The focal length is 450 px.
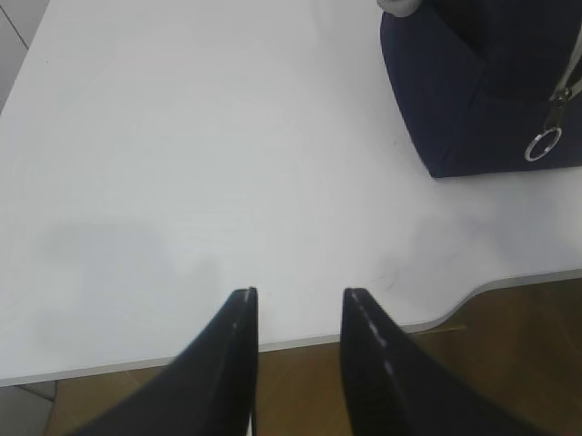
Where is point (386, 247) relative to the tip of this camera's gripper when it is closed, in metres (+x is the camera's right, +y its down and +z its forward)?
(0.072, 0.003, 0.224)

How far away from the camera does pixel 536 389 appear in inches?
41.49

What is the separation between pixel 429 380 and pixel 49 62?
58.4cm

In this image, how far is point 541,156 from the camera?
0.341 m

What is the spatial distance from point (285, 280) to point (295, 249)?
0.027m

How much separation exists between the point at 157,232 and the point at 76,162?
0.127 m

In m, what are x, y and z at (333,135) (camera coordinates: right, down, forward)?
(0.040, -0.063, 0.419)

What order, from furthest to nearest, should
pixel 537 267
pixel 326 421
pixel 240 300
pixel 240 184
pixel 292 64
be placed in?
pixel 326 421, pixel 292 64, pixel 240 184, pixel 537 267, pixel 240 300

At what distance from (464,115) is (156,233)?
0.255 m

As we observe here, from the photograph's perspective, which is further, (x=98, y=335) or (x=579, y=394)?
(x=579, y=394)

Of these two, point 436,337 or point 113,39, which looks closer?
point 113,39

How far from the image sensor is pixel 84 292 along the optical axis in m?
0.348

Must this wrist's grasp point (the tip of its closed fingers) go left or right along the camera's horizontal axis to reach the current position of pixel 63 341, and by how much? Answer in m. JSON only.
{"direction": "left", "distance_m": 0.167}

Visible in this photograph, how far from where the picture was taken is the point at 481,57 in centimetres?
29.1

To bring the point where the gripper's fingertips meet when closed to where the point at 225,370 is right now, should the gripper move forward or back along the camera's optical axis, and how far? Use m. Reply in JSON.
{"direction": "back", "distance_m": 0.041}

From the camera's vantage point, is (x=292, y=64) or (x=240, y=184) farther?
(x=292, y=64)

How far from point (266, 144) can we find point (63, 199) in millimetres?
190

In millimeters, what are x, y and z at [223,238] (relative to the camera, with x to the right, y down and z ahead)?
(-55, 29, 364)

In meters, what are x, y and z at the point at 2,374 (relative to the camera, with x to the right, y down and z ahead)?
(-0.203, 0.121, 0.316)

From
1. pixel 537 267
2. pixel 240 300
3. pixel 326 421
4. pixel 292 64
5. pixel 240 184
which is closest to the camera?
pixel 240 300

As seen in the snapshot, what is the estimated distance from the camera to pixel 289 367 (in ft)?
3.624

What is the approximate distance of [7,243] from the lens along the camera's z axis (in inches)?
15.05

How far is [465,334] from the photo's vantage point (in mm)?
1140

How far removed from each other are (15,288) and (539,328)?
1.171m

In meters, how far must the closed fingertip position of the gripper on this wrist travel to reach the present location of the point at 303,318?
0.204

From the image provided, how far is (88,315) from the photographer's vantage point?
336mm

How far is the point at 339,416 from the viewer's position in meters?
1.033
